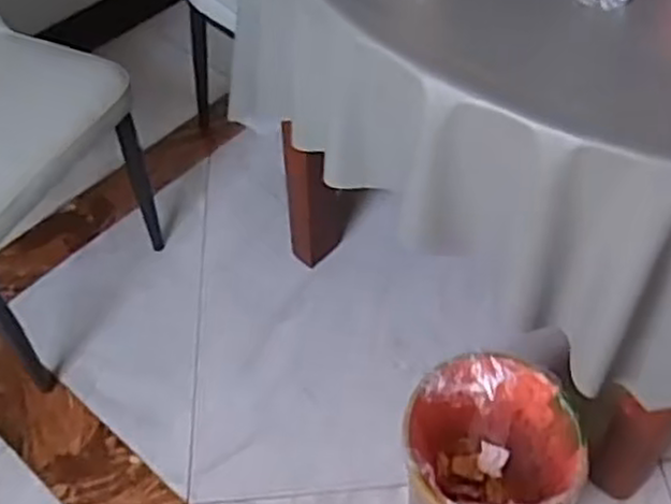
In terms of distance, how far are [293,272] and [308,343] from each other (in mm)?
165

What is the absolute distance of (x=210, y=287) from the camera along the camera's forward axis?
1585mm

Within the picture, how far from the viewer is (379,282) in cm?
158.5

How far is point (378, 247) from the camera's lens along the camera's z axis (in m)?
1.61

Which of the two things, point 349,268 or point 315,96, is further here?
point 349,268

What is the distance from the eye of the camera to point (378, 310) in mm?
1546

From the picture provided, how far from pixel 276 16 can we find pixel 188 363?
731mm

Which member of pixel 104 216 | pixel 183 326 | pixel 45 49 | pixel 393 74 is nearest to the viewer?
pixel 393 74

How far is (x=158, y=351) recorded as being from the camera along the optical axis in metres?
1.48

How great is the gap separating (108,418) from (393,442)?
19.46 inches

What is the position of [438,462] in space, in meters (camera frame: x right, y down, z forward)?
(0.162, 0.324, 1.242)

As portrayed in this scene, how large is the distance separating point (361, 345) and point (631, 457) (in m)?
0.51

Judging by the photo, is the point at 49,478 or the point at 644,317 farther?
the point at 49,478

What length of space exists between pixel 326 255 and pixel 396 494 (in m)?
0.50

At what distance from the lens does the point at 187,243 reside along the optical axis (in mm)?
1635

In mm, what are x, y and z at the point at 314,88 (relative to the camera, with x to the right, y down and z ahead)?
(-26, -202, 942)

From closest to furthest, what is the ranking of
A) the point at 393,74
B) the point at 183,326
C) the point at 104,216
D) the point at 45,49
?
the point at 393,74
the point at 45,49
the point at 183,326
the point at 104,216

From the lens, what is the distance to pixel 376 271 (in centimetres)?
160.0

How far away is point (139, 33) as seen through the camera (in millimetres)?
1944

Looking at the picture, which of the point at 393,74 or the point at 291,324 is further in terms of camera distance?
the point at 291,324

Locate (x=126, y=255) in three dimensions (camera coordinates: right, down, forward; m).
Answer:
(-0.424, 0.003, 1.607)

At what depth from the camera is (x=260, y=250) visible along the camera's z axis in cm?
163.2

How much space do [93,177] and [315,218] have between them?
0.49 m
